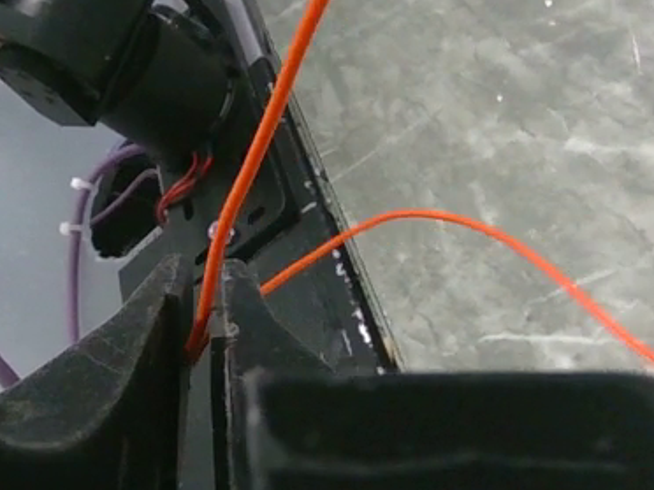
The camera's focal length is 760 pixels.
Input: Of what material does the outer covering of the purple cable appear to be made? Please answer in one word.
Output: Plastic
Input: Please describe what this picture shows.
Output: A dark gripper holds an orange cable above a black mechanical assembly, with a mottled grey surface to the right.
Input: Measure how far the point located at x=614, y=28 and the point at x=134, y=331 are from each other. (in cm)
Output: Straight line: 24.9 centimetres.
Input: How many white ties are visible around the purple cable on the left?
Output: There are two white ties visible.
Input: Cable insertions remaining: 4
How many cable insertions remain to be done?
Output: 4 cable insertions
